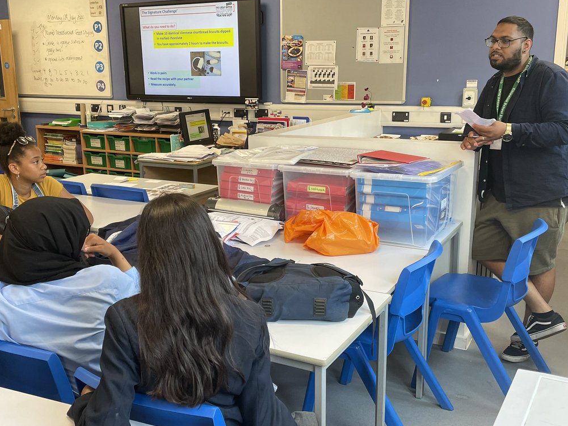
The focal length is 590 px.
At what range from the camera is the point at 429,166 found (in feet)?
8.64

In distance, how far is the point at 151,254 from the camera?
122cm

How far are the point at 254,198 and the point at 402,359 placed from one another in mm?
1075

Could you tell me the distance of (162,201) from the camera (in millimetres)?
1260

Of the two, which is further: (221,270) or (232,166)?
(232,166)

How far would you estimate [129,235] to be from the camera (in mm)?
2515

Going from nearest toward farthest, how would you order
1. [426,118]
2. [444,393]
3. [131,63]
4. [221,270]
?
[221,270] < [444,393] < [426,118] < [131,63]

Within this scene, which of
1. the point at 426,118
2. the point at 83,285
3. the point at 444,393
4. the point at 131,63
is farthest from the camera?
the point at 131,63

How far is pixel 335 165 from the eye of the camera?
2.68 m

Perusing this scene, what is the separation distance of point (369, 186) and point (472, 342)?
3.57ft

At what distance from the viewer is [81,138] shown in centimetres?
629

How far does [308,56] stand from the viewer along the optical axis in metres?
5.34

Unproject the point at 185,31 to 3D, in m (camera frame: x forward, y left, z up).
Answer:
(5.77, 0.97, 1.79)

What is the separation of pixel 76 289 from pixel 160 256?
0.54m

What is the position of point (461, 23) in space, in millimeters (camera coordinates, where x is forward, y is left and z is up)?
(4726, -1404, 1505)

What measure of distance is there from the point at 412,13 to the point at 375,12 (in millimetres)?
303

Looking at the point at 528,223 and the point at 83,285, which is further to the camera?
the point at 528,223

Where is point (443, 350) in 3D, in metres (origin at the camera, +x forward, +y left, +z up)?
(2.94, -0.79, -0.68)

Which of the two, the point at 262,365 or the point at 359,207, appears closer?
the point at 262,365

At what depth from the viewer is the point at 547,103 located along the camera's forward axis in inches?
107

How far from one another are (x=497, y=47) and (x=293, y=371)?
1.80m

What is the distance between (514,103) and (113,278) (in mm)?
2086

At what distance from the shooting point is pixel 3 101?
6888mm
